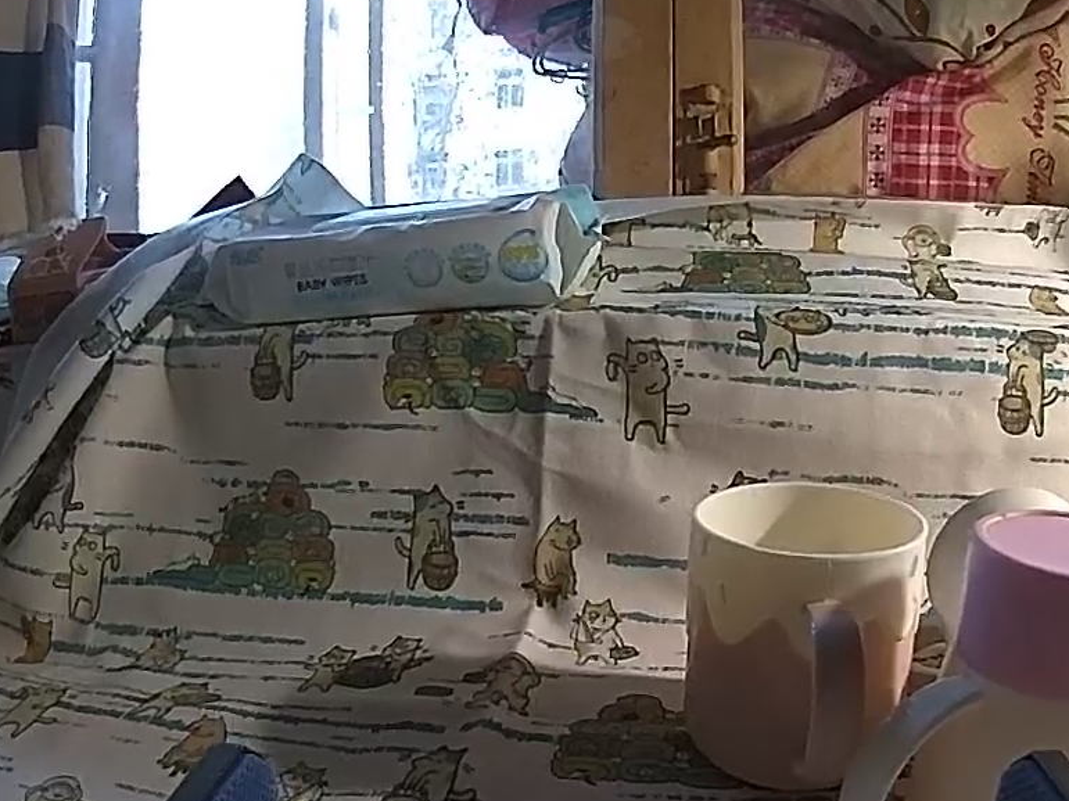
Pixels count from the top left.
If you covered the half of the photo that doesn't show the cream mug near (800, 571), which half would stay visible, right or left? -> right
Suppose two grippers wait at opposite side edges of the image. Which one, left or right, has the shorter reach to the cream mug? -> right
